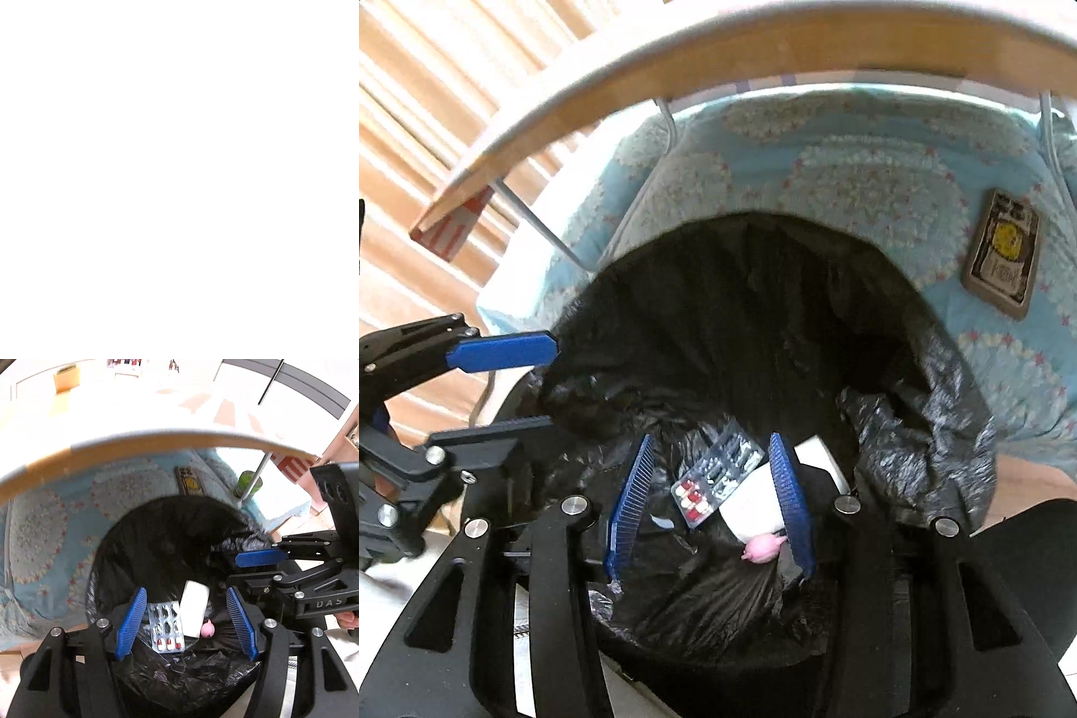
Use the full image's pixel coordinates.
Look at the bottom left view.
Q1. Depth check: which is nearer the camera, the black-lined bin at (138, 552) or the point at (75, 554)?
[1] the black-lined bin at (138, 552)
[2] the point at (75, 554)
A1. [1] the black-lined bin at (138, 552)

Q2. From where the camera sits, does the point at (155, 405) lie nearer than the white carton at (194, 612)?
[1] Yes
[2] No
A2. [1] Yes

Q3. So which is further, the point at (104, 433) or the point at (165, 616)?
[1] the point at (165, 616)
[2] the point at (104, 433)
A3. [1] the point at (165, 616)

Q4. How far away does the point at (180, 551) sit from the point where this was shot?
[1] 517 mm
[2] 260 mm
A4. [2] 260 mm

